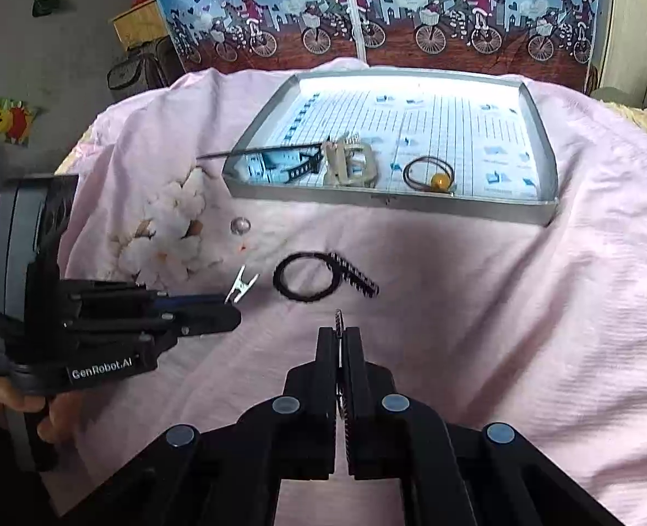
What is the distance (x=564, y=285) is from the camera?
0.229 metres

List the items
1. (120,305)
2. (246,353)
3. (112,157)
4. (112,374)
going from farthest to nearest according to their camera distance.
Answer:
1. (112,157)
2. (246,353)
3. (120,305)
4. (112,374)

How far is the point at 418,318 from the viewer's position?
0.250m

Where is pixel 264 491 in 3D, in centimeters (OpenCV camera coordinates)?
(-1.2, 4.3, 5.3)

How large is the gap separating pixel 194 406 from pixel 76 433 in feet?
0.439

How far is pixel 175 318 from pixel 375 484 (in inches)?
6.22

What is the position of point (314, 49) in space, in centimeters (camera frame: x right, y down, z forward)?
(-3.8, -71.1, 97.0)

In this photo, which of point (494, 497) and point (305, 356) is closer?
point (494, 497)

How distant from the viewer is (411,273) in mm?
276

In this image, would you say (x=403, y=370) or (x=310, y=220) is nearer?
(x=403, y=370)

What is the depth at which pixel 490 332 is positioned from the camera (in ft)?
0.723

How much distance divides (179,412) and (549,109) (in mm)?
562

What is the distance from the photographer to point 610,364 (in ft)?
0.590

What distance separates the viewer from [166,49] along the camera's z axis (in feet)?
3.667

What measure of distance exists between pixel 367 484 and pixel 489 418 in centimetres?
8.9

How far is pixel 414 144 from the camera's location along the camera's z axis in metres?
0.366

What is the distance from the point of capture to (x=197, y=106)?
0.498 metres

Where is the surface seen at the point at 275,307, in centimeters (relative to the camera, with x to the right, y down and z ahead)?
(-4.0, 3.6, 27.3)

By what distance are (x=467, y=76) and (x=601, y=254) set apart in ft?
1.010

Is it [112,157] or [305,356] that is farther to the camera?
[112,157]

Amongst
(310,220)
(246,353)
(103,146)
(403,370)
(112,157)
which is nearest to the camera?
(403,370)

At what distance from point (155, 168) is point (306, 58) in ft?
2.713

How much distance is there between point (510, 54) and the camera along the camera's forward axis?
0.776m
